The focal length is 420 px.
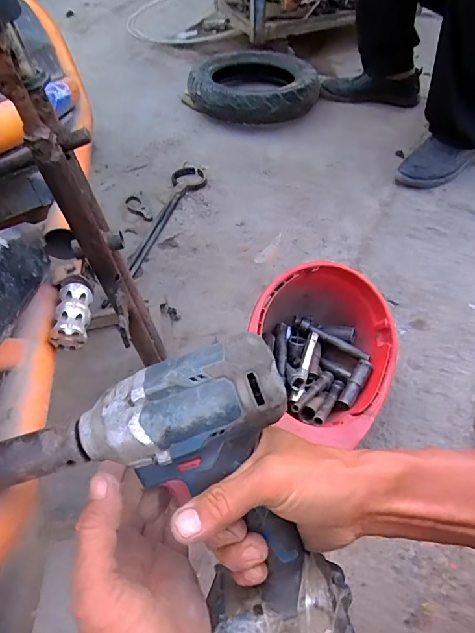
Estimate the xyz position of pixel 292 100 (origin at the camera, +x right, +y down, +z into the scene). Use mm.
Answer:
(150, -594, 1147)

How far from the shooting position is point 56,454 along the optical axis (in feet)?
0.847

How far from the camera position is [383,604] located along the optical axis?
0.507 m

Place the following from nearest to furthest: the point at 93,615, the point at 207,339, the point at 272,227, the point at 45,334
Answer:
1. the point at 93,615
2. the point at 45,334
3. the point at 207,339
4. the point at 272,227

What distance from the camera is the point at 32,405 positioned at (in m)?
0.344

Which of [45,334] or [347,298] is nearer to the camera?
[45,334]

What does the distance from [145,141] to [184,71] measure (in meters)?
0.312

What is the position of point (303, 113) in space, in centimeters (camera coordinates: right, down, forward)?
(18.6, -57.1, 117.7)

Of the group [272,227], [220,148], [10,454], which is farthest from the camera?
[220,148]

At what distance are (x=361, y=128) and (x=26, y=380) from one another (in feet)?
3.395

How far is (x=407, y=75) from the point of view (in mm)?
1147

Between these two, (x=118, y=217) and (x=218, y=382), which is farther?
(x=118, y=217)

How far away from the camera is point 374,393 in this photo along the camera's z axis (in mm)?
594

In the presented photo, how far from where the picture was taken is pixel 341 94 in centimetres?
119.0

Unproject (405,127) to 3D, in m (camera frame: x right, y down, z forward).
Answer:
(0.458, -0.514, 1.136)

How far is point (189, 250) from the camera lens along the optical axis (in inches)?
33.94

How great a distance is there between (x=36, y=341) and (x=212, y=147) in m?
0.823

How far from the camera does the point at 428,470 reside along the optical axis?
0.917ft

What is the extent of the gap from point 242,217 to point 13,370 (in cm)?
65.5

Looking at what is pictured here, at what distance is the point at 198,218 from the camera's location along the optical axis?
91.8 cm

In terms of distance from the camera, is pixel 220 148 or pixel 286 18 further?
pixel 286 18

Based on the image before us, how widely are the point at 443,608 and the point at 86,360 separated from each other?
611 mm

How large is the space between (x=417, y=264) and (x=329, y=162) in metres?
0.361
